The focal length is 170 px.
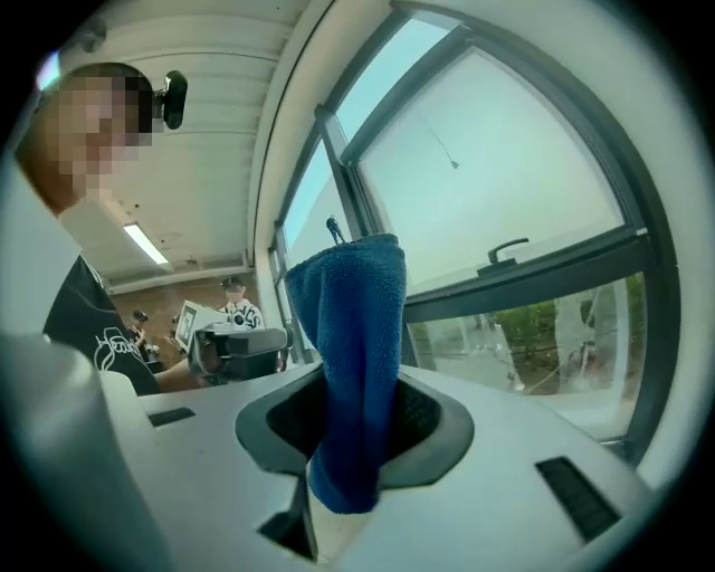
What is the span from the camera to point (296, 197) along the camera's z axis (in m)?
1.72

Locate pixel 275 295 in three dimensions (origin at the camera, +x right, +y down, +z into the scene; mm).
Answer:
(-1571, 253, 2958)

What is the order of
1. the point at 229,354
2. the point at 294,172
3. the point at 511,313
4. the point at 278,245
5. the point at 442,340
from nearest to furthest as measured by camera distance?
the point at 229,354, the point at 511,313, the point at 442,340, the point at 294,172, the point at 278,245

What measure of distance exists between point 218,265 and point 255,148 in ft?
10.19

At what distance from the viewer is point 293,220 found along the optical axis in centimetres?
194.9

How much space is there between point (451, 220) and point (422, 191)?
0.16 metres

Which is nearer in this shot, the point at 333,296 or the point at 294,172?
the point at 333,296

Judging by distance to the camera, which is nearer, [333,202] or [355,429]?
[355,429]

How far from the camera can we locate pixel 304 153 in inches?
52.24

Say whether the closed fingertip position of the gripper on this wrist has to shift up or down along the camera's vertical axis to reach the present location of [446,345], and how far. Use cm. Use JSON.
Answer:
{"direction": "down", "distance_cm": 22.0}

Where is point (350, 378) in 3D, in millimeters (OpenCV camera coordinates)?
(-4, 46, 74)

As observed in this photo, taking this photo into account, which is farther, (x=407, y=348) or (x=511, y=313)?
(x=407, y=348)

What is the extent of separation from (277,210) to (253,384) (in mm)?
2513

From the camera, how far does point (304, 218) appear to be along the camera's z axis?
5.305 ft

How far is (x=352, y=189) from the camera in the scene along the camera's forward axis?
79.8 centimetres

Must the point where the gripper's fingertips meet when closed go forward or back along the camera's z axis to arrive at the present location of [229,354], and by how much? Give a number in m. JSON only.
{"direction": "forward", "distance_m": 0.052}

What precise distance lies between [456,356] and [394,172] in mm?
821

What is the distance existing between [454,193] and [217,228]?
334.0 centimetres

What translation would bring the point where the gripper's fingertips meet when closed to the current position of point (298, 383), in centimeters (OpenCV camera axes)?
(-2.2, -0.4, -3.4)

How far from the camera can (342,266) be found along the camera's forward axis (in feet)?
0.26

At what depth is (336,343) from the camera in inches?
3.01

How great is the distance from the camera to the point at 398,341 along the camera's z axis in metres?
0.07

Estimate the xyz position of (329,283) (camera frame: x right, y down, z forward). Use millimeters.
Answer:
(-15, 1, 80)

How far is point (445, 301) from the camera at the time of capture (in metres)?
0.53

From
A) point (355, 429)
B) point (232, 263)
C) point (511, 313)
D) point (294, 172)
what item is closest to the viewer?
point (355, 429)

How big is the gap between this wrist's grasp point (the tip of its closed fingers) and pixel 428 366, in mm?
804

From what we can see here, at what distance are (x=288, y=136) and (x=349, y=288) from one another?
1726 mm
